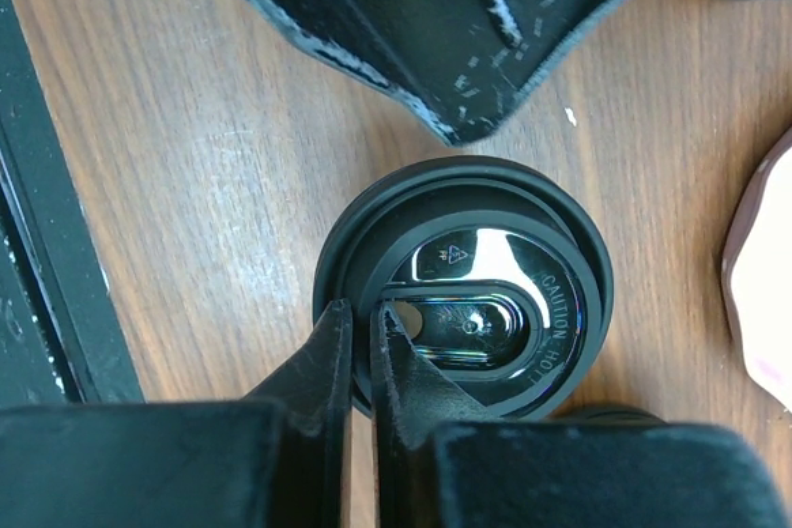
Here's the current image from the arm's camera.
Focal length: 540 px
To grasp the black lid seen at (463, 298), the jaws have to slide right.
